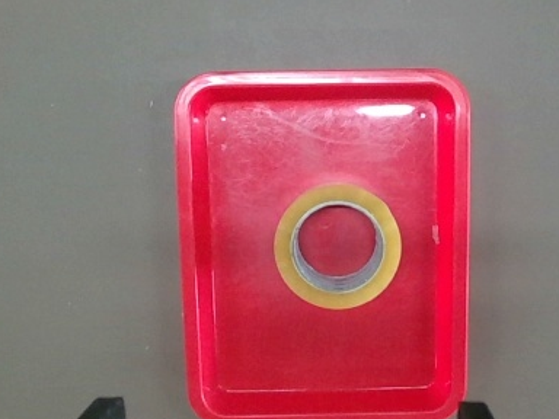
Operator: Find the distance between the surface at [239, 3] and the surface at [248, 24].
Robot: 0.020 m
Operator: What is the depth value of the surface at [446, 360]?
Robot: 0.532 m
Operator: What's the distance from my viewpoint to the surface at [299, 307]?
Robot: 0.554 m
Operator: Depth to the surface at [460, 312], please.
Robot: 0.519 m
Operator: Is the surface at [21, 153] less than 1 m from the camera? Reply YES or NO.
Robot: YES
